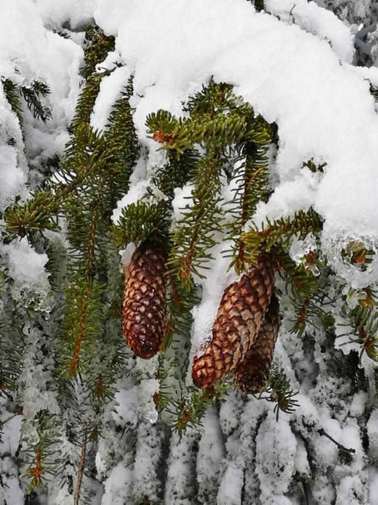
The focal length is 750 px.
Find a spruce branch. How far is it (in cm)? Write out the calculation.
Position in the image: (248, 192)
Opposite edges: (236, 271), (261, 119)
Apparent size = √((261 − 236)² + (271 − 119)²) = 154 px
Real size ≈ 12.0 cm
Distance = focal length × real size ÷ apparent size = 750 × 12.0 ÷ 154 = 58.4 cm
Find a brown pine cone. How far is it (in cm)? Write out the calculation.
Position in the image: (236, 324)
Opposite edges: (201, 386), (270, 258)
Apparent size = √((270 − 201)² + (386 − 258)²) = 145 px
Real size ≈ 11.1 cm
Distance = focal length × real size ÷ apparent size = 750 × 11.1 ÷ 145 = 57.4 cm
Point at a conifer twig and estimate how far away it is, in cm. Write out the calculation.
Position in the image: (335, 441)
Opposite edges: (318, 430), (353, 453)
Apparent size = √((353 − 318)² + (453 − 430)²) = 42 px
Real size ≈ 5.0 cm
Distance = focal length × real size ÷ apparent size = 750 × 5.0 ÷ 42 = 89.3 cm
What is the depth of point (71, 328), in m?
0.63
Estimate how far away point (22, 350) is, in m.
0.70
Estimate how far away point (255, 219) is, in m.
0.58
